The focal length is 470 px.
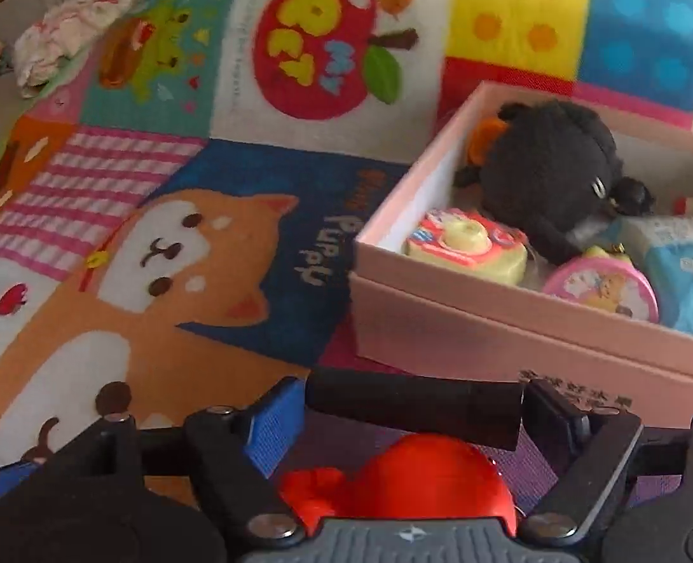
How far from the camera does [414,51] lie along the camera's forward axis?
0.327 metres

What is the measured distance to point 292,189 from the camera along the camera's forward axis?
339 mm

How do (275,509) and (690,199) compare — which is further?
(690,199)

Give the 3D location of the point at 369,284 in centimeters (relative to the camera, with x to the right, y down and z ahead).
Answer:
(0.9, 0.1, 18.6)

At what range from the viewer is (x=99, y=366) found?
0.233 meters

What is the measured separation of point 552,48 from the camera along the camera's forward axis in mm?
287

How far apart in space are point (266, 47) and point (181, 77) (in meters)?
0.097

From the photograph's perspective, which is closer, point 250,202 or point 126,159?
point 250,202

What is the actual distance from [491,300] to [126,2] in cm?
121.8

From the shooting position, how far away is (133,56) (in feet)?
1.395

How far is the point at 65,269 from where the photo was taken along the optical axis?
0.299 meters

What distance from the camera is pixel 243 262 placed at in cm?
28.4

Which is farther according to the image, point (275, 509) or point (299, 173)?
point (299, 173)

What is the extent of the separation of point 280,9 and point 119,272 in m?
0.251

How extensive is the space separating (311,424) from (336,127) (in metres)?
0.255

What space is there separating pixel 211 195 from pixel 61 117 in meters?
0.302

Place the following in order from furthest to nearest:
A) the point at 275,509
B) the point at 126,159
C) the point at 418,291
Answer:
1. the point at 126,159
2. the point at 418,291
3. the point at 275,509

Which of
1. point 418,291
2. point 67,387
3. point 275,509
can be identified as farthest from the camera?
point 67,387

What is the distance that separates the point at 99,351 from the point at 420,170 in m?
0.200

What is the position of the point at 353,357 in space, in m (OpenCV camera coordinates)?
(0.003, 0.036, 0.226)

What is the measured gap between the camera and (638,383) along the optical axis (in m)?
0.149

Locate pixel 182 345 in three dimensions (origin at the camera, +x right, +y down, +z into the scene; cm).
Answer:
(-8.8, 3.4, 24.1)

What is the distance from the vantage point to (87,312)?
265 millimetres
